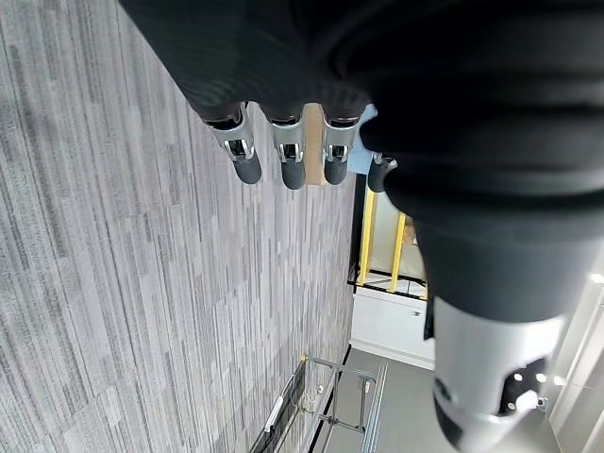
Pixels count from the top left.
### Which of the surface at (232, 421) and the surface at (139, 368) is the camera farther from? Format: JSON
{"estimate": "surface at (232, 421)"}

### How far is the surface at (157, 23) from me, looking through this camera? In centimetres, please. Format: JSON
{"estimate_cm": 6.2}

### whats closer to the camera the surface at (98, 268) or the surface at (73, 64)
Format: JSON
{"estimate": "surface at (73, 64)"}

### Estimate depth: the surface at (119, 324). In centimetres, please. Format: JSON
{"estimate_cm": 63.9}

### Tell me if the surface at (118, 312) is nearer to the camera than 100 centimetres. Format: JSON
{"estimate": true}

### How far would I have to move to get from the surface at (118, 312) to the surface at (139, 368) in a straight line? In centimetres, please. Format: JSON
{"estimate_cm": 18.1}

